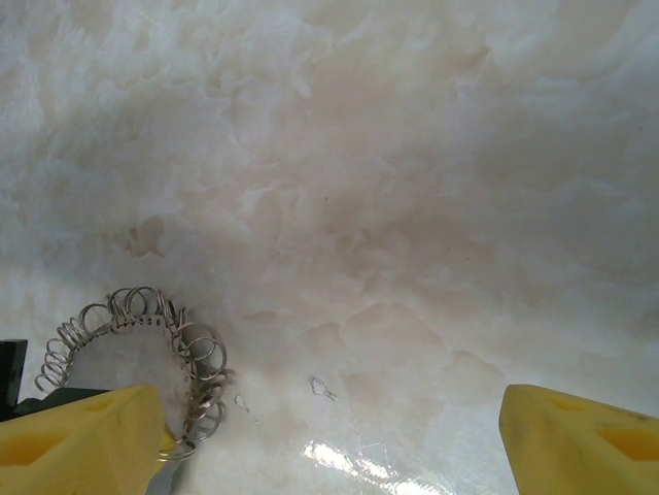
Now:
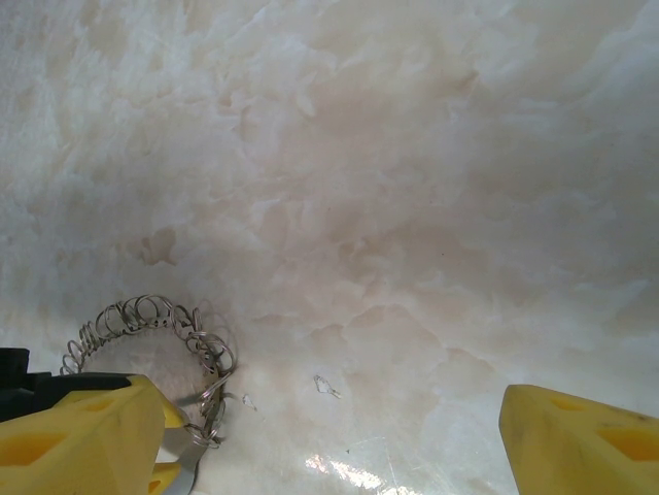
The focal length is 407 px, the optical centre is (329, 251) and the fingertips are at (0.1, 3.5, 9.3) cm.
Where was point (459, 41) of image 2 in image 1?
[470, 13]
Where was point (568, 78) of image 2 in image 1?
[593, 53]
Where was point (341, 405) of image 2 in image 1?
[338, 409]
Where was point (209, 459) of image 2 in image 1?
[199, 462]
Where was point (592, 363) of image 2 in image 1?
[615, 370]
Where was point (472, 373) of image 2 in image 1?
[479, 378]
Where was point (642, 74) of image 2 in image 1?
out of view
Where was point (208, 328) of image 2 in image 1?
[198, 324]
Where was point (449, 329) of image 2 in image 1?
[455, 330]
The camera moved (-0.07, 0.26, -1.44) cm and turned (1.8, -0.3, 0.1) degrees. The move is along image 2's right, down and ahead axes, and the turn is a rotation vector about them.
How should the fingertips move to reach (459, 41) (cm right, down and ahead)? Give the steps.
Match in image 1: (470, 13)
Lens distortion: small
With the camera's turn undone = (470, 13) rotated by (-1.8, 0.3, -0.1) degrees = (469, 29)
Shift in y = 29 - 41 = -12 px
Pixels from centre = 29 - 251 = -222 px
Depth = (focal length * move down - pixels from centre * move ahead) / shift = (407 * 0.26 - (-222) * (-1.44)) / (-12) = (105.82 - 319.68) / (-12) = -213.86 / (-12) = 17.8 cm
Right of the camera ≈ 5.8 cm
Down from the camera ≈ -9.3 cm
From the fingertips = (right, down, depth) - fingertips = (5.8, -9.3, 17.8) - (0.1, 3.5, 9.3) = (5.7, -12.8, 8.5) cm
Between the fingers? no
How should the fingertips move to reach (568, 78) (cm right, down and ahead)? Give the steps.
Match in image 1: (593, 53)
Lens distortion: small
With the camera's turn undone = (593, 53) rotated by (-1.8, 0.3, -0.1) degrees = (592, 67)
Shift in x = 592 - 568 = 24 px
Pixels from centre = 592 - 329 = 263 px
Depth = (focal length * move right - pixels from centre * move ahead) / shift = (407 * (-0.07) - 263 * (-1.44)) / 24 = (-28.49 - (-378.72)) / 24 = 350.23 / 24 = 14.6 cm
Right of the camera ≈ 8.7 cm
Down from the camera ≈ -6.3 cm
From the fingertips = (right, down, depth) - fingertips = (8.7, -6.3, 14.6) - (0.1, 3.5, 9.3) = (8.6, -9.8, 5.3) cm
Between the fingers? no
